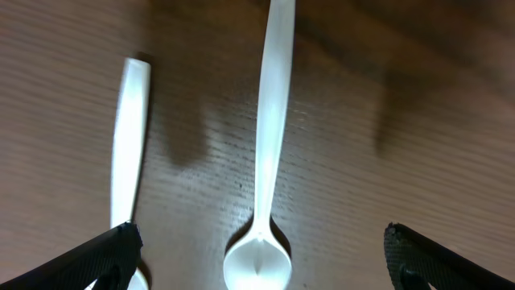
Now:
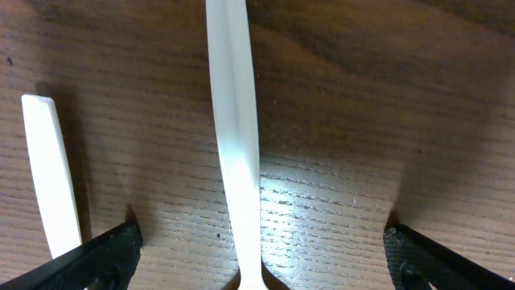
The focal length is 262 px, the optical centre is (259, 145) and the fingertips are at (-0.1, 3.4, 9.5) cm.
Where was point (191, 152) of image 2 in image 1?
[235, 117]
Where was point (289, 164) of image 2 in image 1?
[302, 134]
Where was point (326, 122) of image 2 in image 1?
[333, 105]
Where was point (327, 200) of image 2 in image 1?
[326, 166]
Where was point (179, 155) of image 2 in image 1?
[225, 117]
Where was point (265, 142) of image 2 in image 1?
[289, 115]
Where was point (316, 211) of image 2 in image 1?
[317, 174]
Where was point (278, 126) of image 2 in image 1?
[300, 104]
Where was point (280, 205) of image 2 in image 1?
[291, 165]
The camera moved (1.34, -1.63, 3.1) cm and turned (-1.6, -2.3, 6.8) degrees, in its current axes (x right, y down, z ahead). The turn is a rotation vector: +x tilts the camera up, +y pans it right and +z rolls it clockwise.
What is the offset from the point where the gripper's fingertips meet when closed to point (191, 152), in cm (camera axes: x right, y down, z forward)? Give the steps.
Same point in image 1: (235, 117)
Lens distortion: small
With the camera's turn undone = (235, 117) rotated by (1.6, 2.3, -6.8) degrees = (242, 112)
Parallax in x = 242 - 191 = 51 px
Pixels from centre = 242 - 259 = -17 px
Depth = (focal length × move right - pixels from centre × move ahead) / parallax = (262 × 1.34 - (-17) × 3.1) / 51 = (351.08 - (-52.7)) / 51 = 403.78 / 51 = 7.9 cm
Right of the camera = (x - centre x) × depth / focal length = (191 - 259) × 7.9 / 262 = -2.1 cm
Down from the camera = (y - centre y) × depth / focal length = (152 - 145) × 7.9 / 262 = 0.2 cm
Offset = (right, down, depth) - fingertips = (-2.1, 0.2, 7.9) - (-0.1, 3.4, 9.5) = (-2.0, -3.2, -1.6) cm
Between the fingers? no
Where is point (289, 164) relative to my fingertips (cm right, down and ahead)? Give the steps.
Same point in image 1: (302, 134)
Lens distortion: small
With the camera's turn undone = (302, 134) rotated by (1.6, 2.3, -6.8) degrees = (311, 121)
Parallax in y = 121 - 164 = -43 px
Pixels from centre = 121 - 145 = -24 px
Depth = (focal length × move down - pixels from centre × move ahead) / parallax = (262 × (-1.63) - (-24) × 3.1) / (-43) = (-427.06 - (-74.4)) / (-43) = -352.66 / (-43) = 8.2 cm
Right of the camera = (x - centre x) × depth / focal length = (289 - 259) × 8.2 / 262 = 0.9 cm
Down from the camera = (y - centre y) × depth / focal length = (164 - 145) × 8.2 / 262 = 0.6 cm
Offset = (right, down, depth) - fingertips = (0.9, 0.6, 8.2) - (-0.1, 3.4, 9.5) = (1.0, -2.8, -1.3) cm
Between the fingers? no
